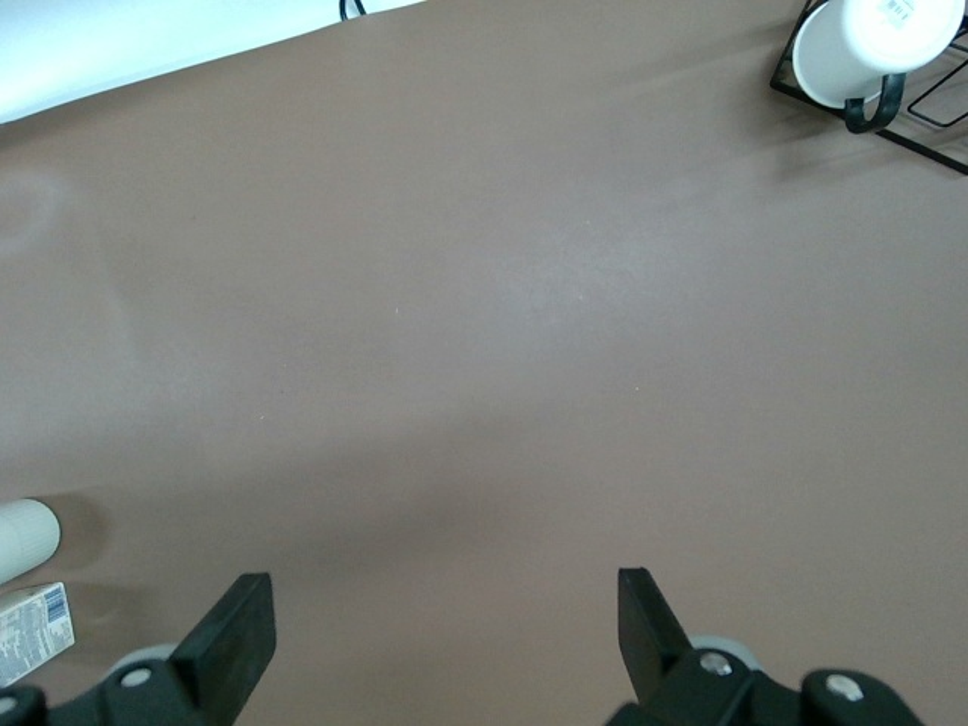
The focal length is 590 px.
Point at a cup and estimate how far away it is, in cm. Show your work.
Location: (23, 536)
Edge pixels: (30, 499), (30, 570)
Apparent size = 570 - 499 = 71 px
Real size ~ 7.3 cm
Depth = focal length * real size / apparent size = 590 * 7.3 / 71 = 60.7 cm
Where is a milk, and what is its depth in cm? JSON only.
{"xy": [31, 637], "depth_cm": 58.1}
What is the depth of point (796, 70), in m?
0.523
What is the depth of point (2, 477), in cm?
64.7
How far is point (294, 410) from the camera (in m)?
0.629
